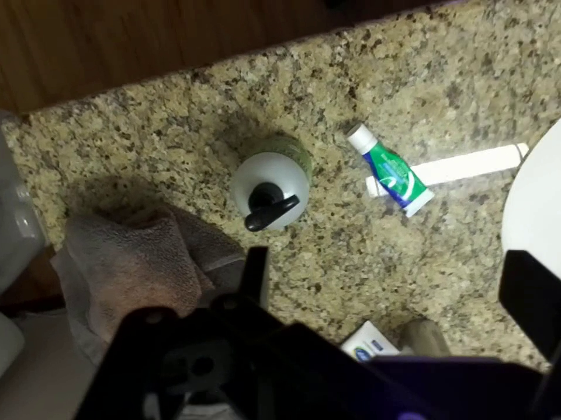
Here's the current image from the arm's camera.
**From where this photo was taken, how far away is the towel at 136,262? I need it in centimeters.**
Roughly 40.6 centimeters.

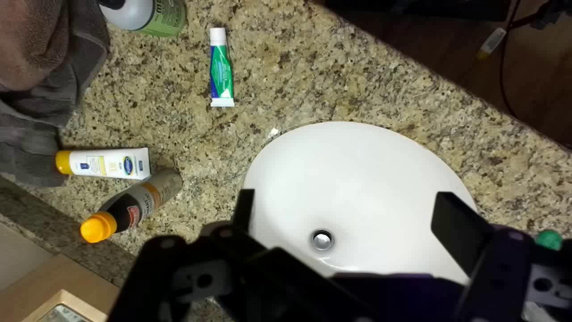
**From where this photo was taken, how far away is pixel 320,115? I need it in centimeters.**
Roughly 51.5 centimeters.

